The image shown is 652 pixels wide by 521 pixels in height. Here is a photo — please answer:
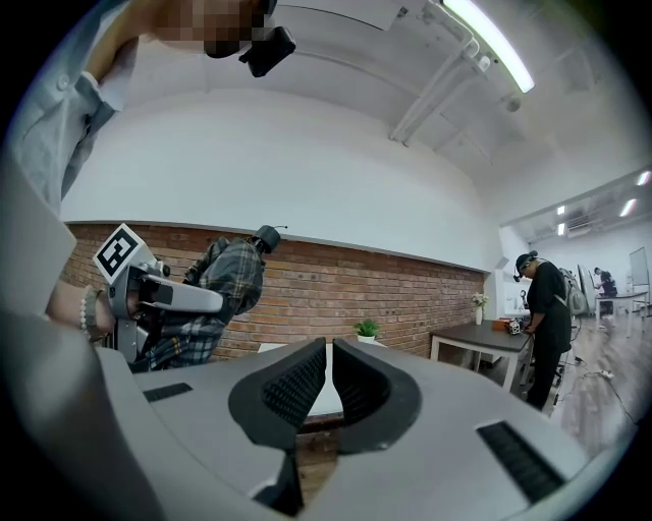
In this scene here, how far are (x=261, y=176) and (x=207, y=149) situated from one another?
0.58 meters

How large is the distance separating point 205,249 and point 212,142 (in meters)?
0.90

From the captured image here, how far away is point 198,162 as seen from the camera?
2.788ft

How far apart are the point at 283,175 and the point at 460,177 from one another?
2705 mm

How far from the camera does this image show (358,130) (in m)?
1.33

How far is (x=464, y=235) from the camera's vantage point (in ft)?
4.91

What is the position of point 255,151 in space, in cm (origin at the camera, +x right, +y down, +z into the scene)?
(-55.6, -85.3, 98.2)

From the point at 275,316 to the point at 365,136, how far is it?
1.88 m

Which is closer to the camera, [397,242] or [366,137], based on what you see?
[397,242]

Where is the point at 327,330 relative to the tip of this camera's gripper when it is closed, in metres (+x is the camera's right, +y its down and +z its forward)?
(0.012, 0.441, 0.926)

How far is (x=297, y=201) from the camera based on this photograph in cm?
99.4

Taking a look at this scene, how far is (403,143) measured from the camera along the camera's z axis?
1.51m

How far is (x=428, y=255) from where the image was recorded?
4.049ft

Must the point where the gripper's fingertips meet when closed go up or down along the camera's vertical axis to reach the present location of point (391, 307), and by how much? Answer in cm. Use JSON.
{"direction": "down", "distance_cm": 34.2}

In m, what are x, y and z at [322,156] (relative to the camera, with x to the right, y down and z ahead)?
(-0.037, -0.867, 1.130)

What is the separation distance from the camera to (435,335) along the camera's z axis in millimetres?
1228

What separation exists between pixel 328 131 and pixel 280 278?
1406 mm

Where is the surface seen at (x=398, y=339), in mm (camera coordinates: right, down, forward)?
(620, 680, 1171)

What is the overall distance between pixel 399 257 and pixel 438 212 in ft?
2.46

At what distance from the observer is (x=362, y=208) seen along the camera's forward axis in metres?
1.12

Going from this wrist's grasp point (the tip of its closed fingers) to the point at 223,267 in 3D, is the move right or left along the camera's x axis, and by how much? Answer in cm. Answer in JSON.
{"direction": "left", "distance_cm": 12.1}

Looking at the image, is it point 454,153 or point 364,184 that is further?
point 454,153

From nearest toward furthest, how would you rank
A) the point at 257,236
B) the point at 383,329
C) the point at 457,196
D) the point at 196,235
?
the point at 257,236 → the point at 196,235 → the point at 383,329 → the point at 457,196

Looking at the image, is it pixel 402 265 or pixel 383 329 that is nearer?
pixel 383 329

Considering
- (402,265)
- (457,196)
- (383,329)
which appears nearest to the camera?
(383,329)

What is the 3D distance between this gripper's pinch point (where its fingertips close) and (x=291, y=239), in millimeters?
954

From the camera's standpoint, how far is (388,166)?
52.06 inches
